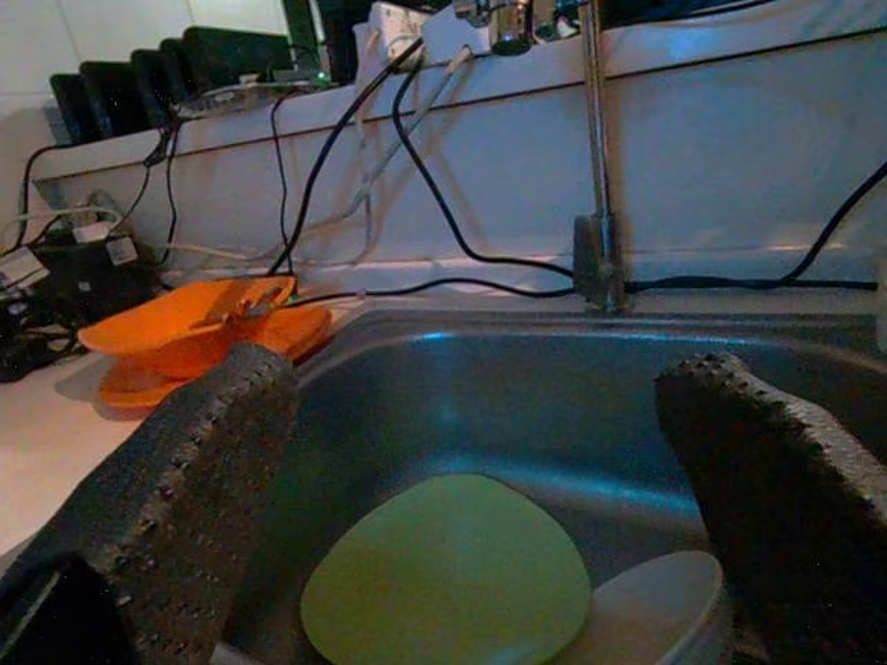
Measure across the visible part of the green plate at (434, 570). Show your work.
Physical size ≈ 23.0 cm
Edges: (316, 570), (585, 570)
Size in pixels = 585 - 316 = 269 px
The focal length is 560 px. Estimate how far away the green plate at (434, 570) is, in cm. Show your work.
Depth = focal length · physical size / size in pixels = 560 · 23.0 / 269 = 47.9 cm
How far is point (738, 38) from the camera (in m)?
0.417
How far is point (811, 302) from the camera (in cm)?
45.3
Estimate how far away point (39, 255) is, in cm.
76.8
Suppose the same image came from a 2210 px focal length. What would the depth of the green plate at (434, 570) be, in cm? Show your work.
Depth = focal length · physical size / size in pixels = 2210 · 23.0 / 269 = 189.0 cm
